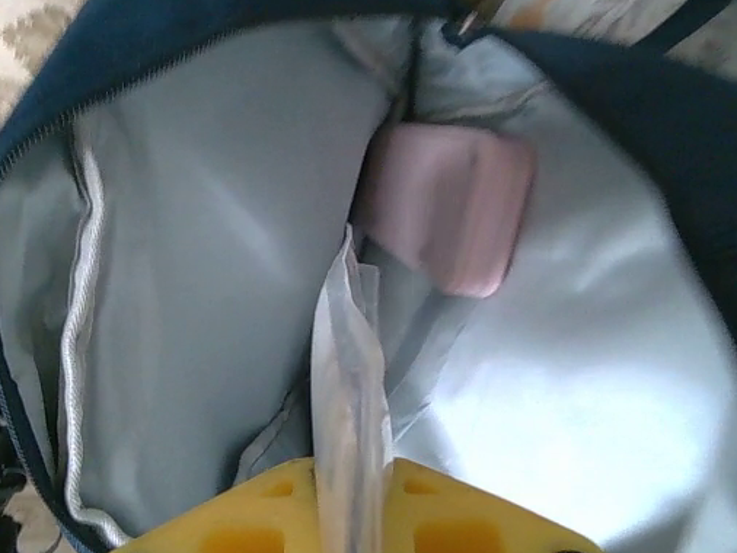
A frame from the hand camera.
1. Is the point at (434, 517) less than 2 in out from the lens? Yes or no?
no
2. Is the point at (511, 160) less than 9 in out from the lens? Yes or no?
no
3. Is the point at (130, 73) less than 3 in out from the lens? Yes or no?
no
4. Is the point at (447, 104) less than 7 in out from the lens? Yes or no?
no
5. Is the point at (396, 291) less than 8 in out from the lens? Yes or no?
no
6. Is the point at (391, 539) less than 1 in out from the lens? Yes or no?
no
